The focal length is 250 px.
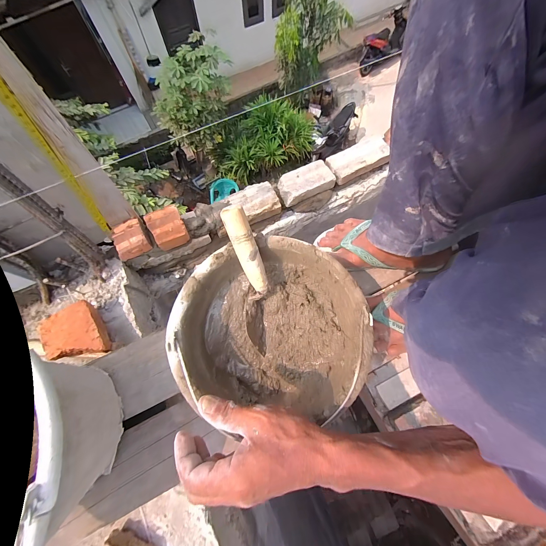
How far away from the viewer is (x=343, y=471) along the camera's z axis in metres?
0.222

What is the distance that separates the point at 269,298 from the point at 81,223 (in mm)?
500

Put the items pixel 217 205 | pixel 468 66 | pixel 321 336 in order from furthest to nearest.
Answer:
1. pixel 217 205
2. pixel 321 336
3. pixel 468 66

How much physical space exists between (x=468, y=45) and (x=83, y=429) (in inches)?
21.22

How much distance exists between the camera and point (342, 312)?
36.0 centimetres

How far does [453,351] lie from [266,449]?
19.0 cm

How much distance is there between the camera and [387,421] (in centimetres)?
164.1

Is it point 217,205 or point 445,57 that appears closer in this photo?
point 445,57

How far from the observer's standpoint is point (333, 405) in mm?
297

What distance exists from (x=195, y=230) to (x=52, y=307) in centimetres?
36.8

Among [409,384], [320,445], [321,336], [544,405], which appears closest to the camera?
[544,405]

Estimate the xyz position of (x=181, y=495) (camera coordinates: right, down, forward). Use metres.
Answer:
(-0.167, 0.406, 0.455)

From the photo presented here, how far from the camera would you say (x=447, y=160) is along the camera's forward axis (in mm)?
254

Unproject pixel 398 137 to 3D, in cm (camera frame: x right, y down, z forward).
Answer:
(13.3, -14.4, 26.6)

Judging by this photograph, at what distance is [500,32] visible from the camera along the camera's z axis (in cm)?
16.3

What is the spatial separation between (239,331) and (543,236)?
1.143 ft

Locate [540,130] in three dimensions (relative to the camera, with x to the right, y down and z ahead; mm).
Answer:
(229, -122, 214)

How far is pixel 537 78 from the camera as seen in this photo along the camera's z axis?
18.3 centimetres

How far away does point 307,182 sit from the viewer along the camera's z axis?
74.6 centimetres

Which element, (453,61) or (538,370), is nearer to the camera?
(538,370)

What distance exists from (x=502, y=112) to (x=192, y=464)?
1.348ft

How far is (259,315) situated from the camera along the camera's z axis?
39.0cm

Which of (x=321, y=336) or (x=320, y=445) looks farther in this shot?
(x=321, y=336)
